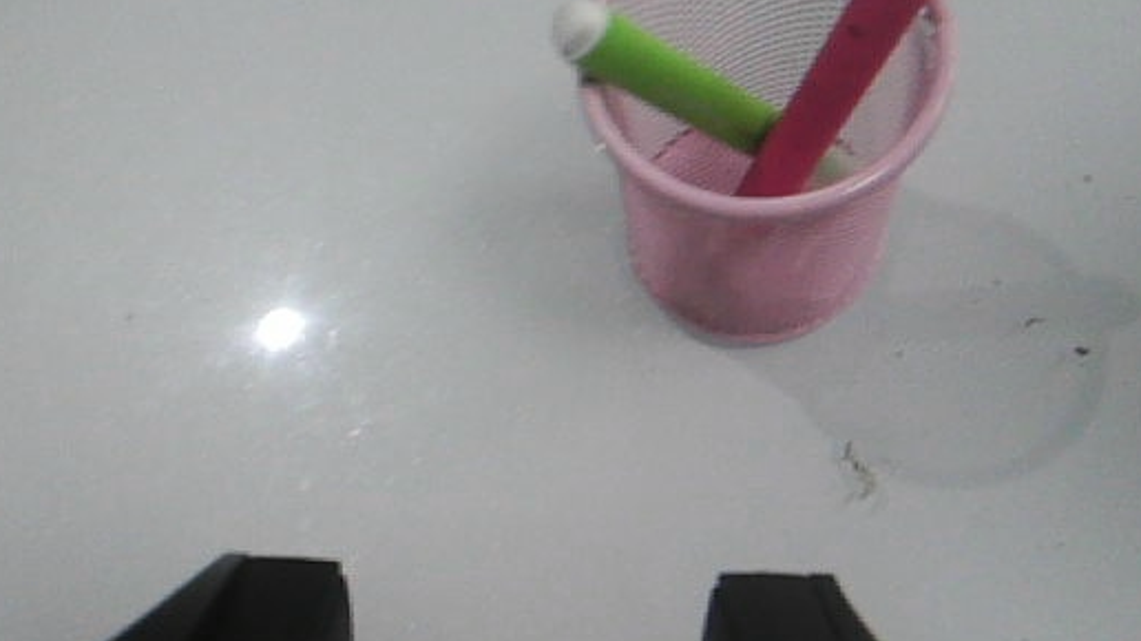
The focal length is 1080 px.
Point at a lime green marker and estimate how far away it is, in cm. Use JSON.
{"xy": [595, 36], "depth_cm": 24.9}
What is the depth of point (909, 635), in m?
0.312
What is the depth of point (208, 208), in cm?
39.4
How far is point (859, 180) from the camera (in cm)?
25.1
